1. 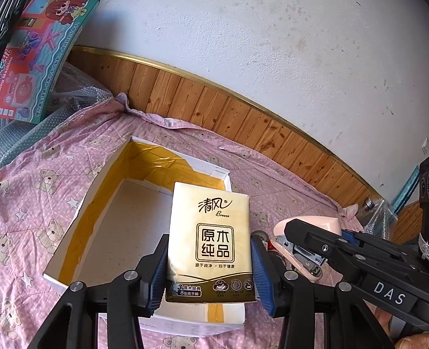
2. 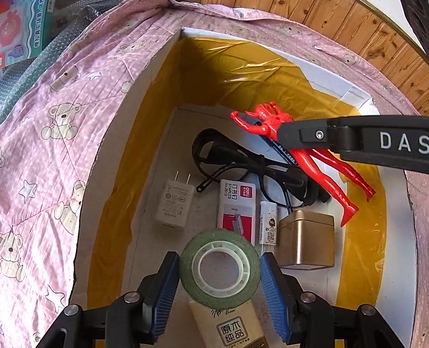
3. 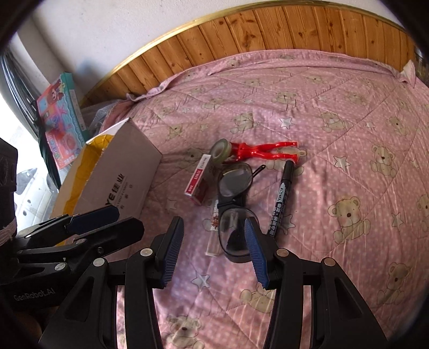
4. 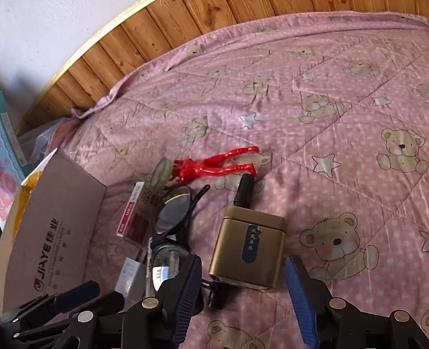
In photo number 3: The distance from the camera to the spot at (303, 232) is 171 mm.
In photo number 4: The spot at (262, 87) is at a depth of 339 mm.
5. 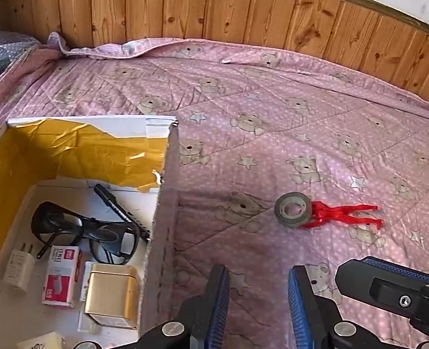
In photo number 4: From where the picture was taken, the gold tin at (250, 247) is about 143 mm away.
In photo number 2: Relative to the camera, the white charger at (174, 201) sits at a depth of 193 mm.
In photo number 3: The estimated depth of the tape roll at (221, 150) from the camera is 275 mm.
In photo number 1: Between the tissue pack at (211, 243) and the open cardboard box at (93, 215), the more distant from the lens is the open cardboard box.
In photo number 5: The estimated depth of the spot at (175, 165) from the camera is 299 mm.
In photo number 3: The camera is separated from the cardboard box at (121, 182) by 255 mm.
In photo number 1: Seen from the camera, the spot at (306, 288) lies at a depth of 64 mm.
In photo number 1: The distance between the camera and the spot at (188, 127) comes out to 690 mm.
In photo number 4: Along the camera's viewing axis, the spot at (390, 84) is 228 mm out.
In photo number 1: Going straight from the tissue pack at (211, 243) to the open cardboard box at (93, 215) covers 256 mm.
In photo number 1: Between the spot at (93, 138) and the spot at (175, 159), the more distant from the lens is the spot at (93, 138).
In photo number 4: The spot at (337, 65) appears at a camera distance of 298 mm.
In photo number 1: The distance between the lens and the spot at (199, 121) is 707 mm.
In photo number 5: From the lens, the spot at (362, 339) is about 65 mm away.
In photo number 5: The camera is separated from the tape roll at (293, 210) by 375 mm.
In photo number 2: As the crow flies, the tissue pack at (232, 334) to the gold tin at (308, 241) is 108 mm.
